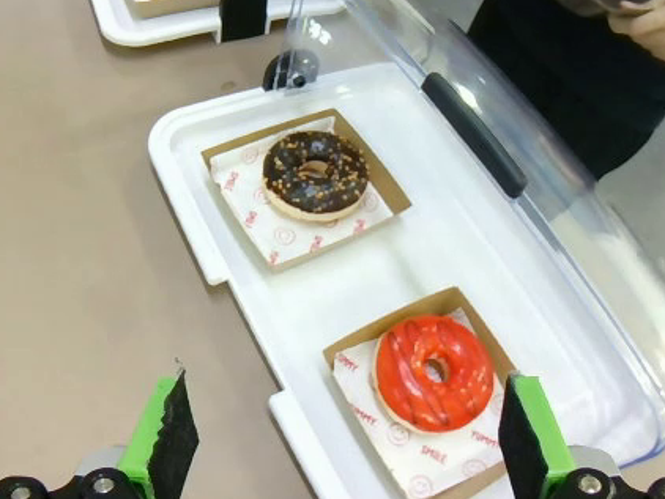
**does point (76, 147) sit closer to the lens than the red donut at (432, 373) does
Answer yes or no.**
no

**I want to know how far point (76, 147) is from the red donut at (432, 373). Answer in a sentence.**
Measured point to point, point (76, 147) and the red donut at (432, 373) are 14.9 inches apart.

**How far is point (482, 427) from me, looking through this camera? Answer in a sentence.**
Point (482, 427) lies at roughly 16.4 inches from the camera.

**So how far away from us is point (180, 317) in this picture? Answer in a sentence.**
The distance between the lens and point (180, 317) is 17.1 inches.

